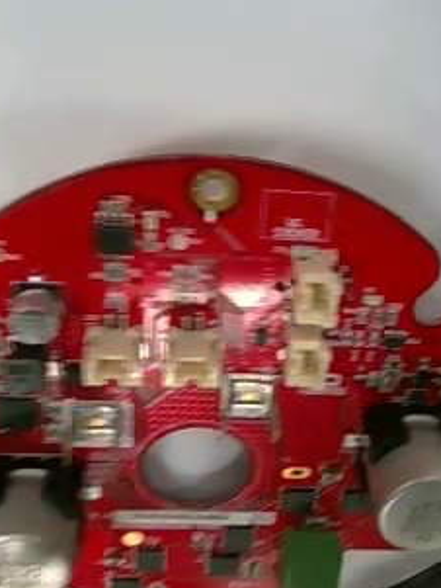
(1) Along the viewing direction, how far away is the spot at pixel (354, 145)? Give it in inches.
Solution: Roughly 4.5 in
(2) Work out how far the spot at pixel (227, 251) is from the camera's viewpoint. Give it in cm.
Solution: Roughly 10.5 cm
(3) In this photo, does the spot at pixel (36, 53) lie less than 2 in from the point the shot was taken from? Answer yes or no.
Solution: No
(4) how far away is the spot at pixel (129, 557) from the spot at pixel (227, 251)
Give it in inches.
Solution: Roughly 2.5 in
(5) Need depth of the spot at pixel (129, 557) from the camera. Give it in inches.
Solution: Roughly 5.4 in
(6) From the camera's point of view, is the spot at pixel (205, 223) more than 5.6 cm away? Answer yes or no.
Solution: Yes
